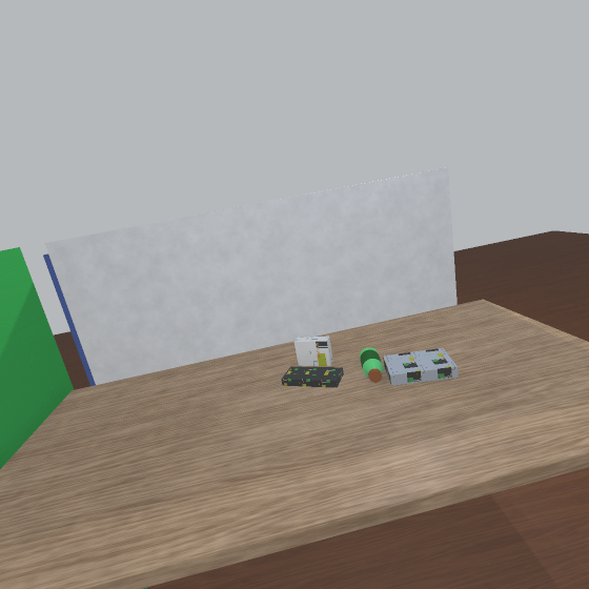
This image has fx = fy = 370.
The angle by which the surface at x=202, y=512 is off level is 0°.
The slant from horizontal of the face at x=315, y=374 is 2°.
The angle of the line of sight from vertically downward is 75°.
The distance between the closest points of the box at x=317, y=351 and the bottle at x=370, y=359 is 81 mm.
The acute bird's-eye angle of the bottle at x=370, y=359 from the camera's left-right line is 87°.
